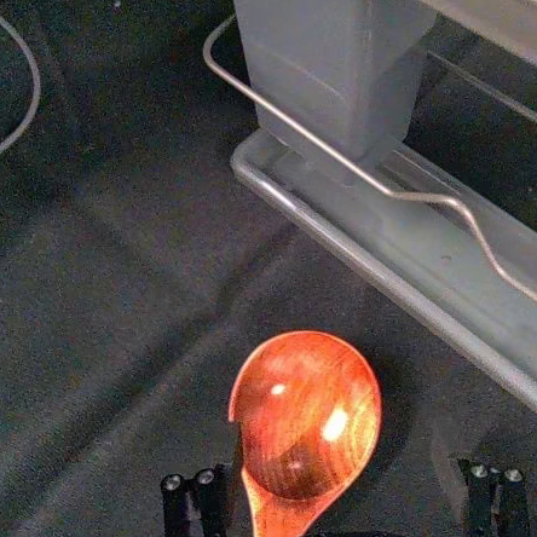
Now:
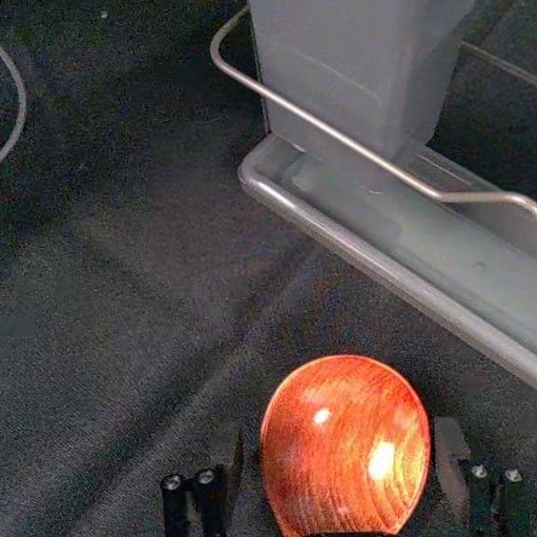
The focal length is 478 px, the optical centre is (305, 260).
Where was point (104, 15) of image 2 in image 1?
[116, 4]
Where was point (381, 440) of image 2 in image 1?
[339, 409]
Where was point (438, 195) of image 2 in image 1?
[390, 193]
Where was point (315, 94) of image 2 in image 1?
[293, 96]
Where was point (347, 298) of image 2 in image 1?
[322, 281]
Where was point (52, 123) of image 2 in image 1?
[64, 106]
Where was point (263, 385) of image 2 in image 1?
[239, 355]
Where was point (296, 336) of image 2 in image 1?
[273, 313]
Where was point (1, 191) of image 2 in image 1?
[15, 166]
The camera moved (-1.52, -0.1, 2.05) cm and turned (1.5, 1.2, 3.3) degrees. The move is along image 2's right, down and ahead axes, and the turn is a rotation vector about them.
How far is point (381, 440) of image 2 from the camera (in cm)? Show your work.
Match in image 1: (339, 409)
Lens distortion: small
Without the rotation = (339, 409) rotated by (-1.5, -1.2, -3.3) degrees = (338, 421)
Parallax in x = 338 − 381 = -43 px
Pixels from centre = 338 − 305 = 33 px
Depth = (focal length × move right − pixels from centre × move ahead) ÷ parallax = (478 × (-1.52) − 33 × 2.05) ÷ (-43) = (-726.56 − 67.65) ÷ (-43) = -794.21 ÷ (-43) = 18.5 cm
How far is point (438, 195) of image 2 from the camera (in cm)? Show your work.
Match in image 1: (390, 193)
Lens distortion: small
Without the rotation = (390, 193) rotated by (-1.5, -1.2, -3.3) degrees = (376, 201)
Parallax in x = 376 − 438 = -62 px
Pixels from centre = 376 − 305 = 71 px
Depth = (focal length × move right − pixels from centre × move ahead) ÷ parallax = (478 × (-1.52) − 71 × 2.05) ÷ (-62) = (-726.56 − 145.55) ÷ (-62) = -872.11 ÷ (-62) = 14.1 cm
